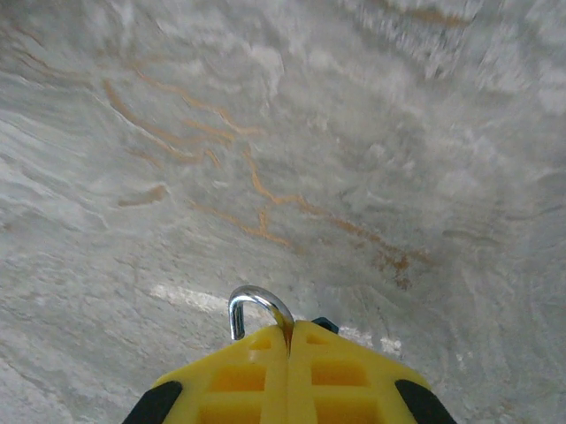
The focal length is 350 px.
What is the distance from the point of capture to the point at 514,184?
108mm

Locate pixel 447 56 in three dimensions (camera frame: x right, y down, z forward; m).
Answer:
(0.051, -0.049, 0.108)

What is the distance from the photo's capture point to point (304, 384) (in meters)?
0.06

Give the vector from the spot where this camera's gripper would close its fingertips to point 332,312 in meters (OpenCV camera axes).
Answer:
(0.017, 0.002, 0.035)

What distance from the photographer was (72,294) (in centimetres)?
15.8

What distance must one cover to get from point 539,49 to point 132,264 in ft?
0.54

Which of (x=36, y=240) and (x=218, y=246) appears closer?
(x=218, y=246)

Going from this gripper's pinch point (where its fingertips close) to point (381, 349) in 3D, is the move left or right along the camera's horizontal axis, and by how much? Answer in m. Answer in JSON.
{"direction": "right", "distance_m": 0.034}

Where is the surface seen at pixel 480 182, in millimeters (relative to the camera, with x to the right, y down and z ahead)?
(63, -10, 110)

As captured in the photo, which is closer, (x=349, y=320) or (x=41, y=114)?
(x=349, y=320)

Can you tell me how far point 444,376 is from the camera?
0.12m

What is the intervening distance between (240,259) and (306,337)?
0.06 metres

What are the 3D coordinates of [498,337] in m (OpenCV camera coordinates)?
(0.072, 0.042, 0.114)

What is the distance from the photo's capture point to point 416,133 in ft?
0.37

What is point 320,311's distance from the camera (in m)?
0.13

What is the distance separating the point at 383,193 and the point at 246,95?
60mm

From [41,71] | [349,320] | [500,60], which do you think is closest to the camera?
[500,60]

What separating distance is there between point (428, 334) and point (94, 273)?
141mm

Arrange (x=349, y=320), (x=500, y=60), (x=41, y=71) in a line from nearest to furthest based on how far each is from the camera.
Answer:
(x=500, y=60) < (x=349, y=320) < (x=41, y=71)

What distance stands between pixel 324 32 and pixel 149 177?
8.7cm

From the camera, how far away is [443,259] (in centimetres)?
11.6

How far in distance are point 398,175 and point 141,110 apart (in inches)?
4.00

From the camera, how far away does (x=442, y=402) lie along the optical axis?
0.12 m

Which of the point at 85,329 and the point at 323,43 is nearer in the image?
the point at 323,43

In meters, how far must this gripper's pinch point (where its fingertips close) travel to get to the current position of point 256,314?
0.04

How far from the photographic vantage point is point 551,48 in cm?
10.1

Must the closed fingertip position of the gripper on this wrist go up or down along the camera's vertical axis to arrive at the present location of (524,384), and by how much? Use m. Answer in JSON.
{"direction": "down", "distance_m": 0.022}
